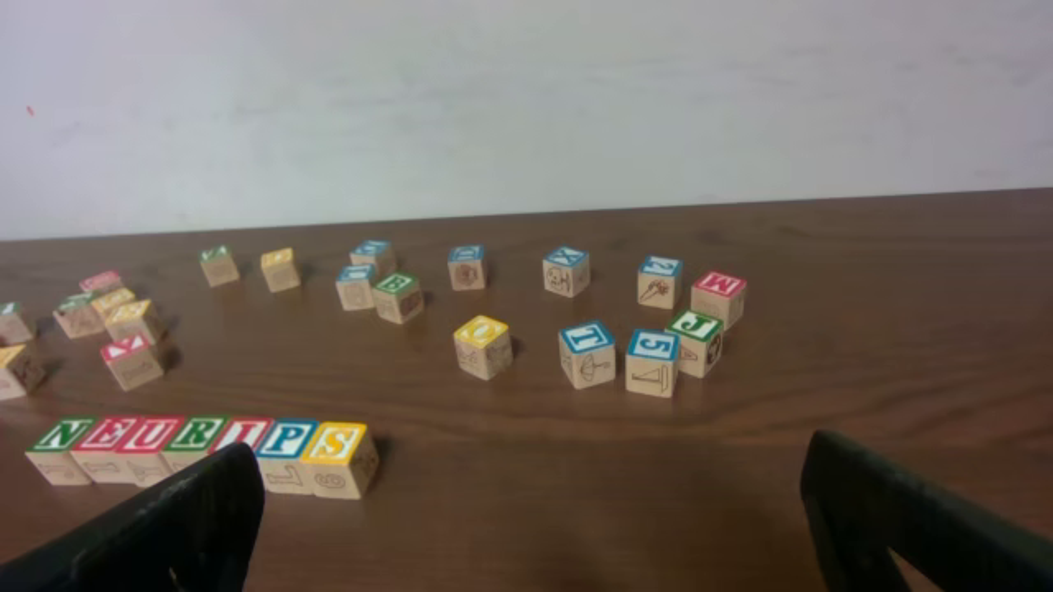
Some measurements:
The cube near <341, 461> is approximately 4.2cm in width.
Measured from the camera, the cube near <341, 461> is 28.7cm away.
